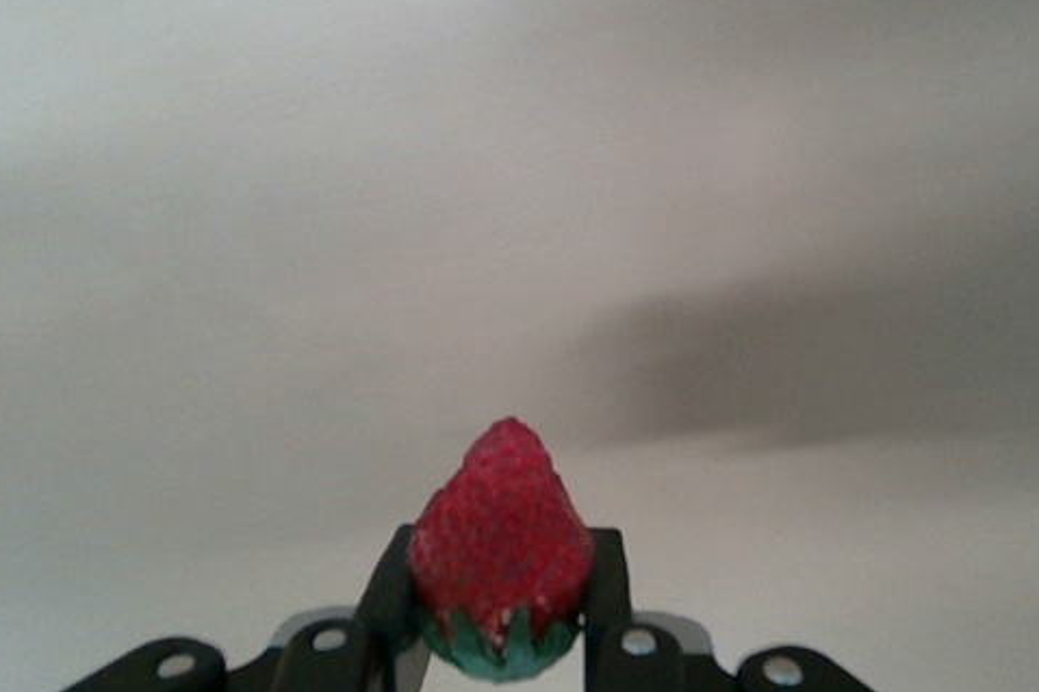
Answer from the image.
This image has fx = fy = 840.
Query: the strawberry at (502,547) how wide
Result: 2.9 cm
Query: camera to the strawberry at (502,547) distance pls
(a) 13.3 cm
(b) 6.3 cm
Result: a
